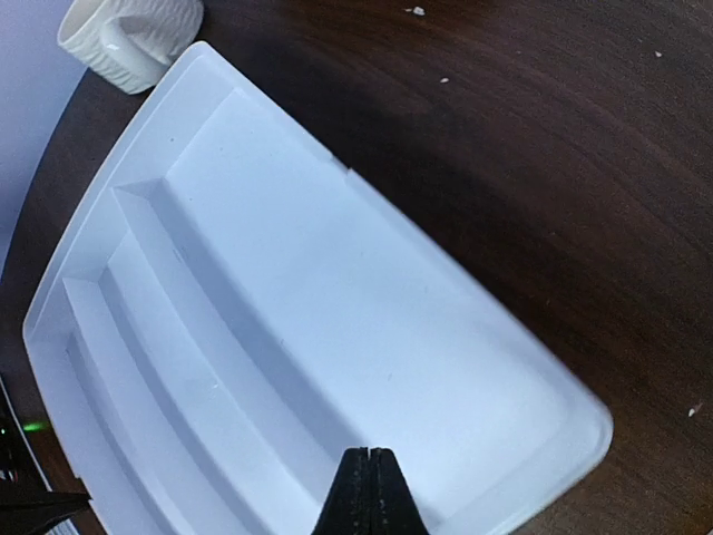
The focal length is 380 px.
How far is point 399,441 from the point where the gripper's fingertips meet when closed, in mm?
67

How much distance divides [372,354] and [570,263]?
0.314 ft

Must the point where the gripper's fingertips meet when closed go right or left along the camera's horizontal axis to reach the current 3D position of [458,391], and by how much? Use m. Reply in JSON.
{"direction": "right", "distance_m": 0.039}

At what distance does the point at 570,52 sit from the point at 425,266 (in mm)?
137

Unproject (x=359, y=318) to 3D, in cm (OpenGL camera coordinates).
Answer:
(-0.1, -2.4, -16.8)

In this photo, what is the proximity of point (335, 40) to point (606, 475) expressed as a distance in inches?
10.61

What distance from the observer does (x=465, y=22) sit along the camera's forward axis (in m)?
0.17

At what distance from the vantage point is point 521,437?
13.9 cm

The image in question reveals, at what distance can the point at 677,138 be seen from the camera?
13.1cm

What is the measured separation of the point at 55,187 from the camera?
29.6 cm

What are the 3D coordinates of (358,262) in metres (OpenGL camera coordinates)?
(-0.002, 0.001, -0.171)

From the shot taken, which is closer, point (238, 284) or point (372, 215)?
point (372, 215)

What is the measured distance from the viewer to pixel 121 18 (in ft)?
0.60

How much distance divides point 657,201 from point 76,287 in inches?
13.78

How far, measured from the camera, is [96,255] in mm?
220

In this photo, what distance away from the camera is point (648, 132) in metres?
0.14

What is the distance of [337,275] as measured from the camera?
174mm

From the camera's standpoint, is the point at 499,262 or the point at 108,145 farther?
the point at 108,145

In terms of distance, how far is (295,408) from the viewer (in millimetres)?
173

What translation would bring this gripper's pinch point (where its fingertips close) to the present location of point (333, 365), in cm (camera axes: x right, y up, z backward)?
(-1.5, 0.8, -7.8)

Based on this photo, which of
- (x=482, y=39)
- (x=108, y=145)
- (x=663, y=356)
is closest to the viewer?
(x=663, y=356)

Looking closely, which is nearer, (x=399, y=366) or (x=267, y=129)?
(x=399, y=366)

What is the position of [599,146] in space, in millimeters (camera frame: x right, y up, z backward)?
(110, 54, -145)

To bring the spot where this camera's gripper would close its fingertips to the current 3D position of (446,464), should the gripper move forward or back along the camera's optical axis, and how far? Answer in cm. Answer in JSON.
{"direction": "forward", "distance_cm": 5.5}

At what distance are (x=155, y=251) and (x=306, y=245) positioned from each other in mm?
95

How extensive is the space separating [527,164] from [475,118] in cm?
3.4

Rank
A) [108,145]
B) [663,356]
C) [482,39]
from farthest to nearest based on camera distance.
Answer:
[108,145]
[482,39]
[663,356]
